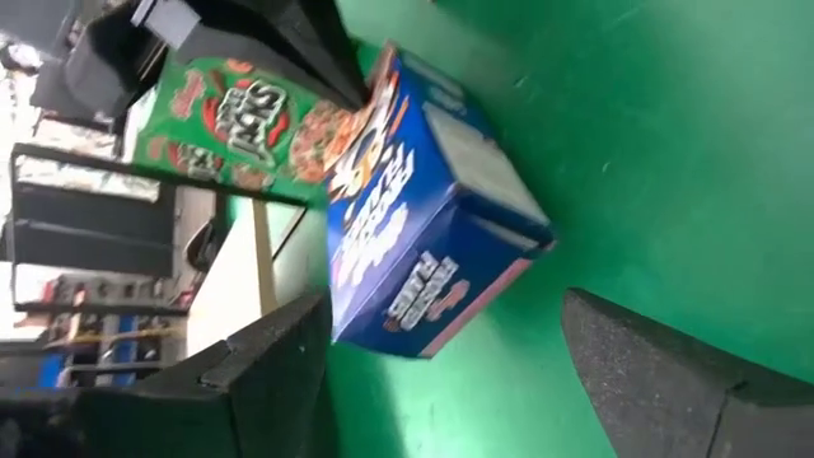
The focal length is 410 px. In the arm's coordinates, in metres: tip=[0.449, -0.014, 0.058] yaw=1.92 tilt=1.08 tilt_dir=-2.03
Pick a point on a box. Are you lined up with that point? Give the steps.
Box: at (439, 230)
Where the gripper would land if lowered straight down: (570, 322)
Error right in the picture ~ -0.001 m
Error up in the picture ~ 0.021 m
Picture right, in the arm's axes = (cos(yaw), sin(yaw)) = (cos(1.92), sin(1.92)) = (-0.342, 0.940)
Picture up, in the arm's axes = (-sin(yaw), cos(yaw)) = (-0.940, -0.342)
Move = error right * picture right + error up * picture up = -0.001 * (-0.342, 0.940) + 0.021 * (-0.940, -0.342) = (-0.019, -0.008) m
New position = tip + move = (0.449, -0.014) + (-0.019, -0.008) = (0.430, -0.022) m
Length of the move = sqrt((-0.019)**2 + (-0.008)**2) = 0.021 m
Lined up (within 0.02 m)? 0.021 >= 0.02, so no
